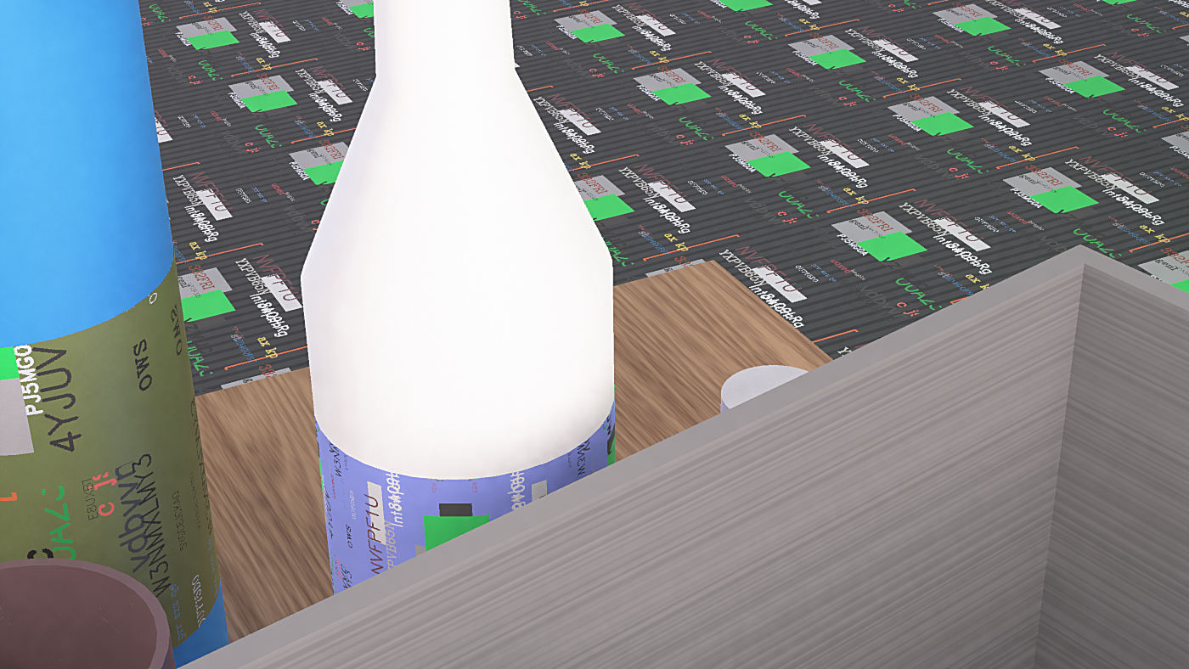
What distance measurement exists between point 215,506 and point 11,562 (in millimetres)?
208

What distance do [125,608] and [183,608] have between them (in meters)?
0.08

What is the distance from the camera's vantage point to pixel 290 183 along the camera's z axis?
93.04 inches

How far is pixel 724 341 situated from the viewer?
31.89 inches

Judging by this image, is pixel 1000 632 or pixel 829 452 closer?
pixel 829 452

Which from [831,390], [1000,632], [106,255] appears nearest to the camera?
[831,390]

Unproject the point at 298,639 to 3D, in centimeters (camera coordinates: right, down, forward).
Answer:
(-5.8, 6.0, 38.4)

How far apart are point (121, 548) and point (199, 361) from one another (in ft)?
4.86

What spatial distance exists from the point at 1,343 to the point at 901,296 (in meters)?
1.67

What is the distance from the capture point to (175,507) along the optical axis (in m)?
0.57

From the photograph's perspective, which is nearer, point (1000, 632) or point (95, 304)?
point (95, 304)

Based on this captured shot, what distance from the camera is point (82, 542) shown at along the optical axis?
54.7cm

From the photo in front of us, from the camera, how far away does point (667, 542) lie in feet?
1.46

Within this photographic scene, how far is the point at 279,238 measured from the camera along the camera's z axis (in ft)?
7.36

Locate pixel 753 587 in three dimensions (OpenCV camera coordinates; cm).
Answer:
(3.8, 6.1, 47.4)

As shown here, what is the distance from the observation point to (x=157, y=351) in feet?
1.78

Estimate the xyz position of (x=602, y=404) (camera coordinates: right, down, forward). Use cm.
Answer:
(0.2, 1.7, 48.2)

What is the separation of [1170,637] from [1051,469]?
54mm

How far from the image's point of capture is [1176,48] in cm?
267.8

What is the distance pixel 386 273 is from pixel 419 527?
0.07m

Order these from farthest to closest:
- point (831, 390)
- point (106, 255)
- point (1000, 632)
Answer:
point (1000, 632) > point (106, 255) > point (831, 390)

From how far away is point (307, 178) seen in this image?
2.37m
